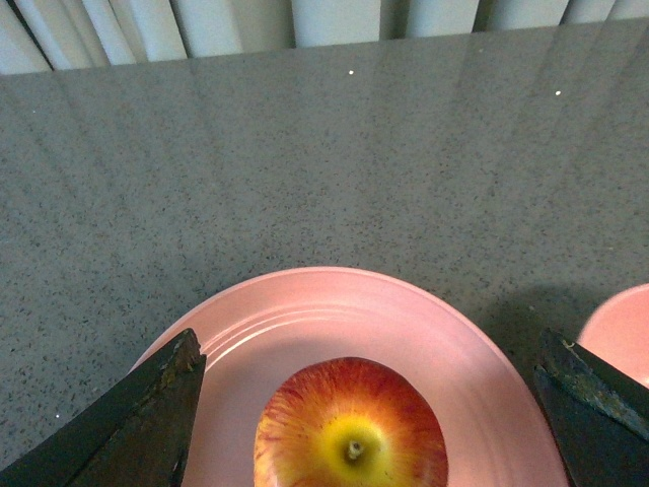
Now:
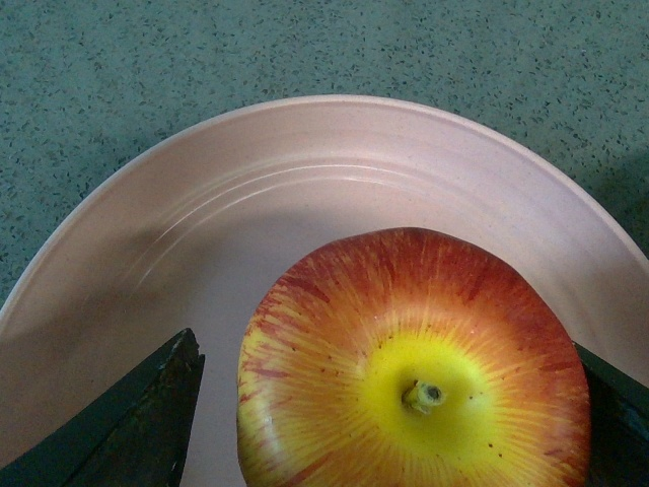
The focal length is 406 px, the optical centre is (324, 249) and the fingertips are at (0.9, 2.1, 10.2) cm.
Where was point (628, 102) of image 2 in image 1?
[515, 254]
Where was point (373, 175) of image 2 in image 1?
[342, 316]
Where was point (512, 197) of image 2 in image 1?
[432, 328]
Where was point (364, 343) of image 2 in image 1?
[321, 421]
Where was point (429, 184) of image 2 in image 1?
[379, 321]
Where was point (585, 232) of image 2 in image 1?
[478, 351]
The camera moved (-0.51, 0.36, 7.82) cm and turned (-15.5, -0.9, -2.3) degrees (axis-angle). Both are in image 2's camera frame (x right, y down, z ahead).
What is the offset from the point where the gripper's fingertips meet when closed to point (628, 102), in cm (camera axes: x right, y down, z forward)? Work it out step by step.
Match in image 1: (515, 254)
Lens distortion: small
Corrected for the turn = (515, 254) rotated by (15.5, 0.9, 2.3) degrees = (531, 150)
Disparity in x = 531 - 628 = -97 px
Pixels from centre = 531 - 324 = 207 px
Depth = (focal length * move right - pixels from centre * move ahead) / disparity = (406 * (-0.51) - 207 * 7.82) / (-97) = (-207.06 - 1618.74) / (-97) = -1825.8 / (-97) = 18.8 cm
Right of the camera ≈ 14.2 cm
Down from the camera ≈ -6.9 cm
From the fingertips = (right, down, depth) - fingertips = (14.2, -6.9, 18.8) - (0.9, 2.1, 10.2) = (13.3, -9.0, 8.6) cm
Between the fingers? no
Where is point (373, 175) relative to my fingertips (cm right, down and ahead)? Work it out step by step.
Match in image 1: (342, 316)
Lens distortion: small
Corrected for the turn = (342, 316) rotated by (15.5, 0.9, 2.3) degrees = (348, 206)
Disparity in y = 206 - 175 = 31 px
Pixels from centre = 206 - 249 = -43 px
Depth = (focal length * move down - pixels from centre * move ahead) / disparity = (406 * 0.36 - (-43) * 7.82) / 31 = (146.16 - (-336.26)) / 31 = 482.42 / 31 = 15.6 cm
Right of the camera = (x - centre x) * depth / focal length = (373 - 324) * 15.6 / 406 = 1.9 cm
Down from the camera = (y - centre y) * depth / focal length = (175 - 249) * 15.6 / 406 = -2.8 cm
From the fingertips = (right, down, depth) - fingertips = (1.9, -2.8, 15.6) - (0.9, 2.1, 10.2) = (1.0, -4.9, 5.4) cm
Between the fingers? no
